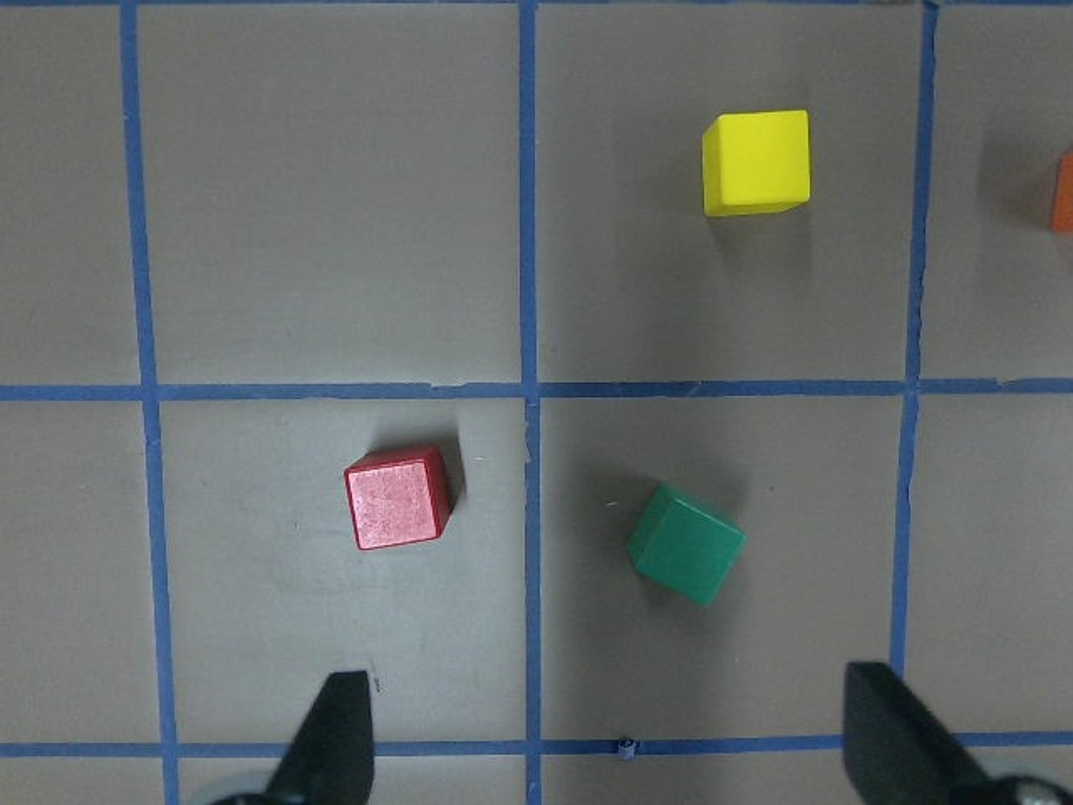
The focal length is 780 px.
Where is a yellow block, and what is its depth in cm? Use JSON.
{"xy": [758, 150], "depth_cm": 42.8}
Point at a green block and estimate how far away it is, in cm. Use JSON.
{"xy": [688, 545], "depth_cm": 45.1}
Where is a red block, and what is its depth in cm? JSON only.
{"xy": [396, 487], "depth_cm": 45.0}
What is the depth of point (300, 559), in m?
0.501
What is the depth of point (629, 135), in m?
0.474
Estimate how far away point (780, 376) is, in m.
0.492
